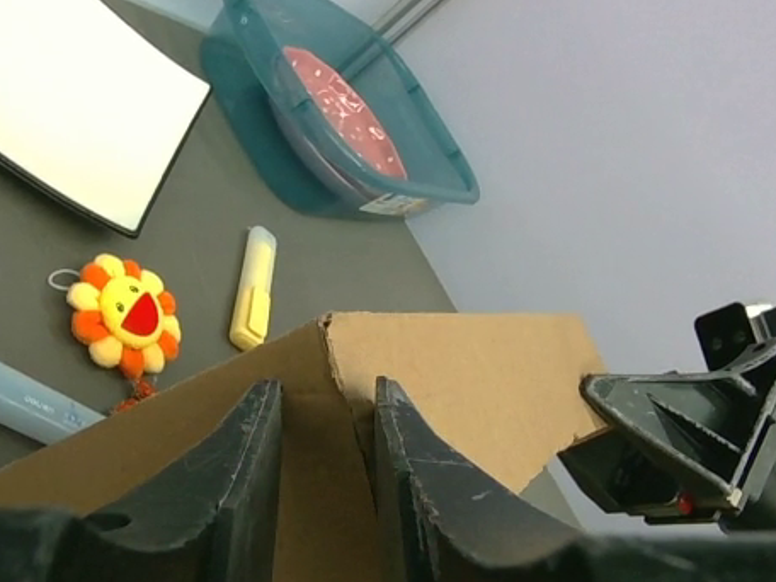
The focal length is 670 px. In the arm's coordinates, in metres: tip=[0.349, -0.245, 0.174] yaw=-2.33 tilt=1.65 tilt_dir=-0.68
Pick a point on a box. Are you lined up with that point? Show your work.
Box: pixel (494, 378)
Where the gripper would land if lowered straight down: (324, 396)
Offset right in the picture ≈ 0.076 m
Offset up in the picture ≈ 0.050 m
Picture right, in the arm's axes = (cos(yaw), sin(yaw)) = (cos(-2.33), sin(-2.33)) = (-0.688, -0.725)
Picture up, in the arm's axes = (-sin(yaw), cos(yaw)) = (0.725, -0.688)
Move = offset right * picture right + offset up * picture up = 0.076 * (-0.688, -0.725) + 0.050 * (0.725, -0.688) = (-0.016, -0.089) m
Target = tip + move = (0.349, -0.245) + (-0.016, -0.089) = (0.333, -0.334) m
Distance to move = sqrt((-0.016)^2 + (-0.089)^2) = 0.090 m
Lined up (within 0.02 m)? 0.090 >= 0.02, so no
